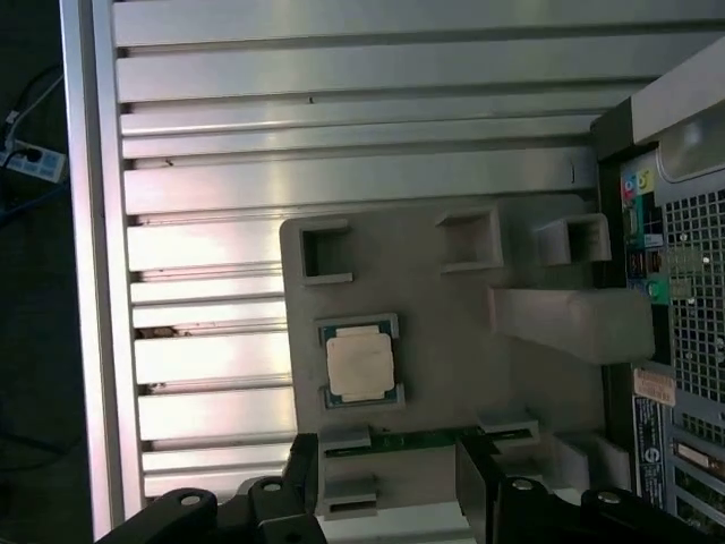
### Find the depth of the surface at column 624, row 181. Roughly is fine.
30 cm.

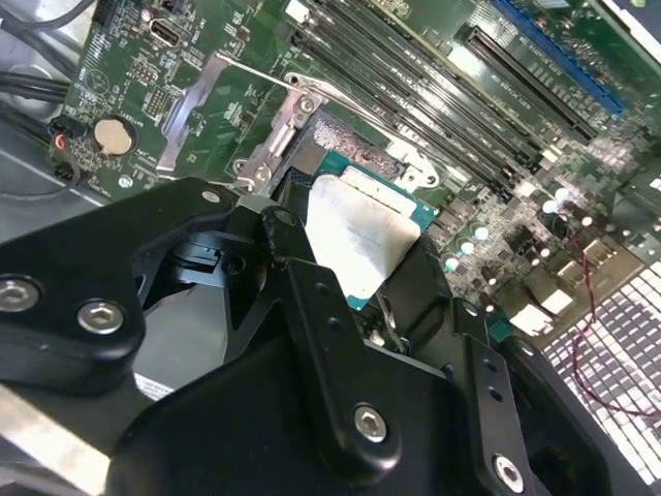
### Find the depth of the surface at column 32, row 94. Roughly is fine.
23 cm.

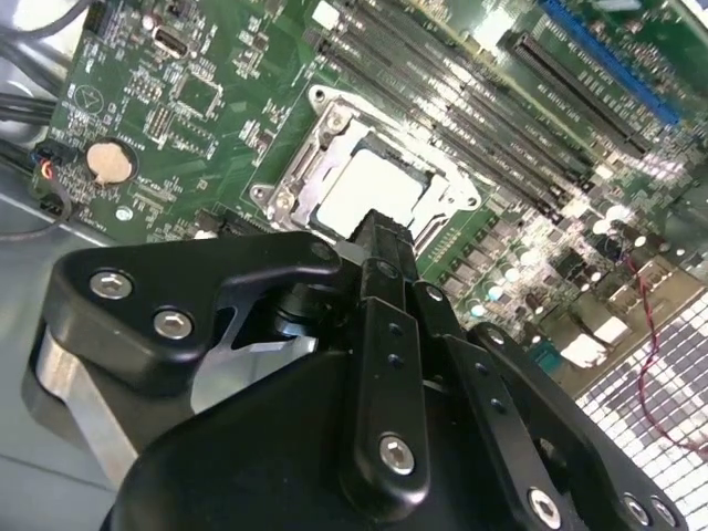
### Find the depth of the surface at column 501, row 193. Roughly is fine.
23 cm.

